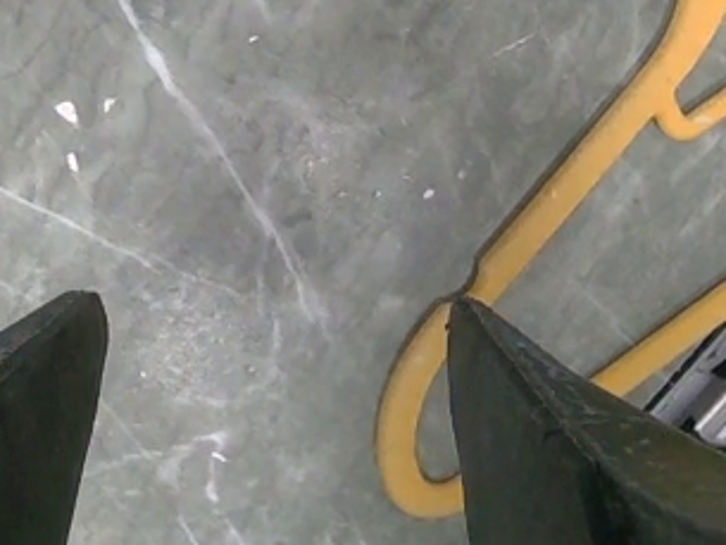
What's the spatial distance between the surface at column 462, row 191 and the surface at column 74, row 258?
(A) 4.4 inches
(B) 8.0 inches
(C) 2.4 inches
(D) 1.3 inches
A
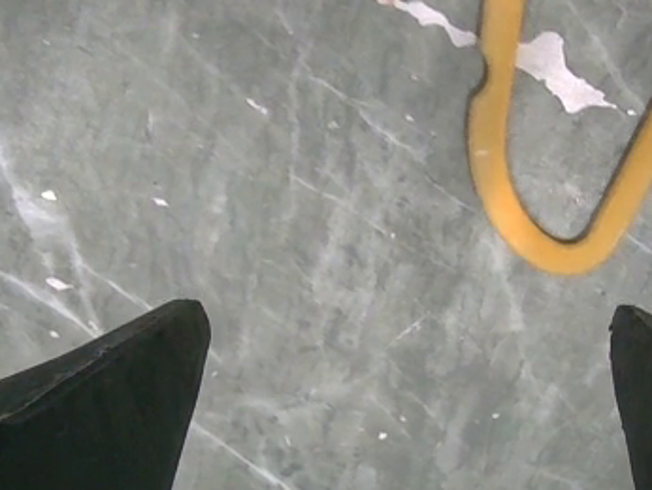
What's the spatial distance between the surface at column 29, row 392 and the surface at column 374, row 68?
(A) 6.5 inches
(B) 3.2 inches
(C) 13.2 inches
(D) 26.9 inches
A
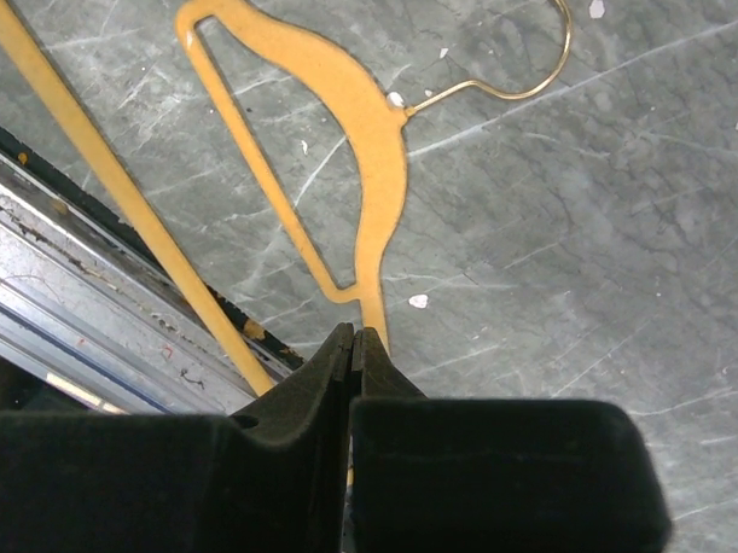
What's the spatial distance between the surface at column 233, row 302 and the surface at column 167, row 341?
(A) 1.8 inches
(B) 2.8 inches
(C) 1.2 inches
A
